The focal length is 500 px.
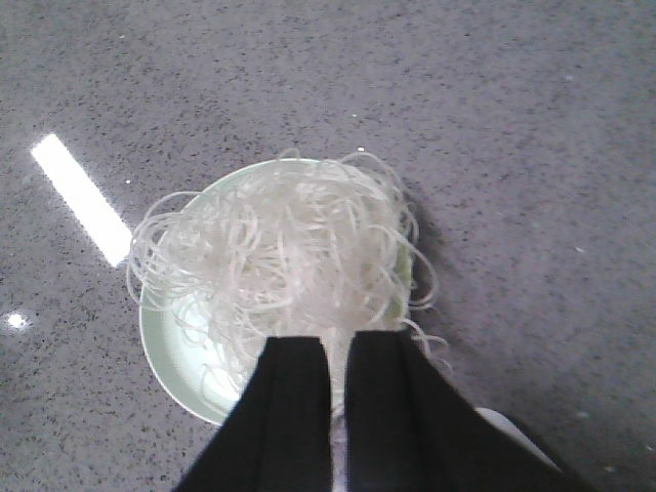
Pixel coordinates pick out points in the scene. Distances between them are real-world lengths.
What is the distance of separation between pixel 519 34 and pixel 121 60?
0.35 m

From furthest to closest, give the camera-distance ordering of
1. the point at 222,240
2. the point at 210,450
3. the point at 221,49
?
the point at 221,49 > the point at 222,240 > the point at 210,450

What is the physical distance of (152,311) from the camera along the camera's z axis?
1.130ft

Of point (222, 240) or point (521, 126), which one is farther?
point (521, 126)

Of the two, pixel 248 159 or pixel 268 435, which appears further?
pixel 248 159

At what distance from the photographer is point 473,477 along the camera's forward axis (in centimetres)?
6.5

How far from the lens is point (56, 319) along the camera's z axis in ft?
1.25

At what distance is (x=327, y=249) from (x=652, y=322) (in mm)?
186

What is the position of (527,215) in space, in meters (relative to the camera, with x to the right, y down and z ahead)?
(0.129, -0.012, 0.323)

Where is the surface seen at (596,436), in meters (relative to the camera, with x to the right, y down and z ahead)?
(0.142, 0.106, 0.267)

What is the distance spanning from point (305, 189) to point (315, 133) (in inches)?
4.36

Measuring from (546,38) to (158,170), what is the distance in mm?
315

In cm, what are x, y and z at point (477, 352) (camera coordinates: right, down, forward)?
(8.9, 6.9, 29.7)

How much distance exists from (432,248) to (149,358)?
0.20 m

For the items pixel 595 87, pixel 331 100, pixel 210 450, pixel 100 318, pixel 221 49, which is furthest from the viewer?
pixel 221 49

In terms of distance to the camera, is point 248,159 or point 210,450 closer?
point 210,450

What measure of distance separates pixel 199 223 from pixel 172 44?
244mm

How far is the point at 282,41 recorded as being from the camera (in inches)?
17.18

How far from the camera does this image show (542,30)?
14.81 inches

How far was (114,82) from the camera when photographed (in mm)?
469

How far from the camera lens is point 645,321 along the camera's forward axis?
28.3cm

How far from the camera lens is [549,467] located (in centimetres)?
6.7

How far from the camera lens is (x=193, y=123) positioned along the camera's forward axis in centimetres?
42.5
